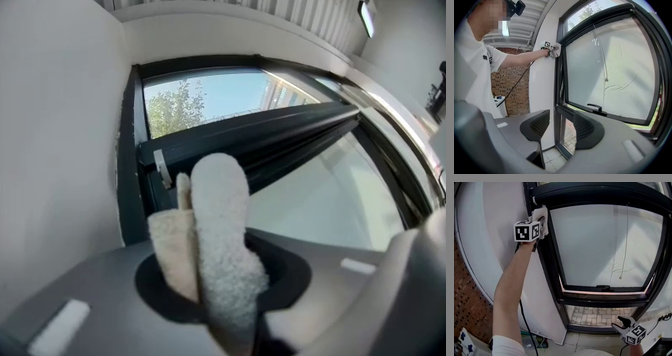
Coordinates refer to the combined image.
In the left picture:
[INFO] point x=241, y=148/point x=266, y=218 farther from lens: Point x=266, y=218
[INFO] point x=128, y=209/point x=148, y=65 farther from lens: Point x=148, y=65
[INFO] point x=311, y=194/point x=198, y=48 farther from lens: Point x=198, y=48
[INFO] point x=128, y=98 depth (from camera): 0.249 m
[INFO] d(point x=128, y=209, point x=311, y=194): 0.367 m
[INFO] point x=128, y=98 to point x=241, y=148 straight line: 0.332 m
